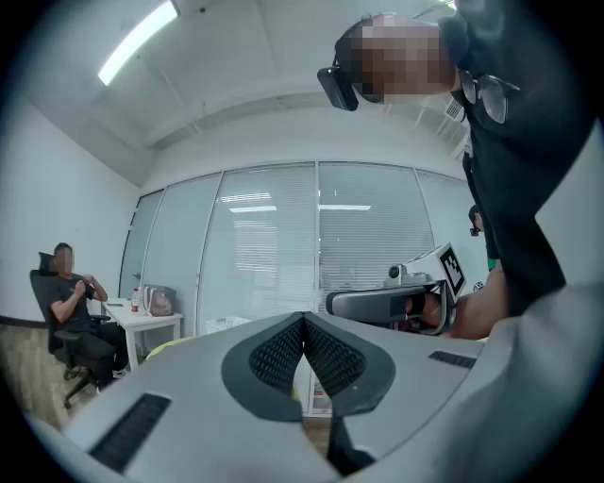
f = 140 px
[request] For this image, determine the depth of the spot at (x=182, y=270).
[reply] 120.8 cm
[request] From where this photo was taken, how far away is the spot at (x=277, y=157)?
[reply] 143.9 cm
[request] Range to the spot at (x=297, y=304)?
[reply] 105.1 cm
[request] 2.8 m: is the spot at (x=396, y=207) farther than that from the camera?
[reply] nope
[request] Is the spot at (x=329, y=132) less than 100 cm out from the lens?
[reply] nope
